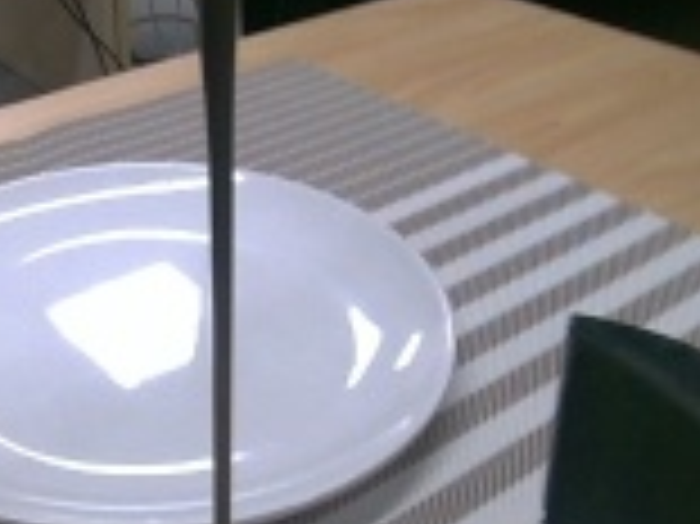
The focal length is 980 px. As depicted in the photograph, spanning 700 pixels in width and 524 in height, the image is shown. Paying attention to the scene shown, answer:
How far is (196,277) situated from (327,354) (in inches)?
2.44

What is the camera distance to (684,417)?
89 mm

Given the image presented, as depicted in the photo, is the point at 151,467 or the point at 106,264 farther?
the point at 106,264

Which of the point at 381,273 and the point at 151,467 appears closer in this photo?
the point at 151,467

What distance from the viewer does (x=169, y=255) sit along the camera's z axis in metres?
0.367

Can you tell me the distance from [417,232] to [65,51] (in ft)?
5.102

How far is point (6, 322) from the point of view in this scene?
1.052 ft

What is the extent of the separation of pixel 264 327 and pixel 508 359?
3.20 inches

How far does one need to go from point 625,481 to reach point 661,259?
12.61 inches

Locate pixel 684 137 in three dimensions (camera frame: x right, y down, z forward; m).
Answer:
(0.151, -0.057, 0.503)

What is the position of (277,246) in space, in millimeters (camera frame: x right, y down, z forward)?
(-29, -6, 377)

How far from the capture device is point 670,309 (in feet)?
1.231

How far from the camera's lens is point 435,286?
1.115 ft

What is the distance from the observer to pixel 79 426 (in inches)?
11.16

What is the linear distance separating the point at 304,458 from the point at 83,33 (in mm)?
1579

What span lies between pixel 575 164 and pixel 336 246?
0.484ft

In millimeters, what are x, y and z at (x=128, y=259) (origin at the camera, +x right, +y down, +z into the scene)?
(-84, -1, 362)

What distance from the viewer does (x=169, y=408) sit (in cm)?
29.5

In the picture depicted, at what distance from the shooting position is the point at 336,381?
314mm

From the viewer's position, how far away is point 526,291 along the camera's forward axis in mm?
378
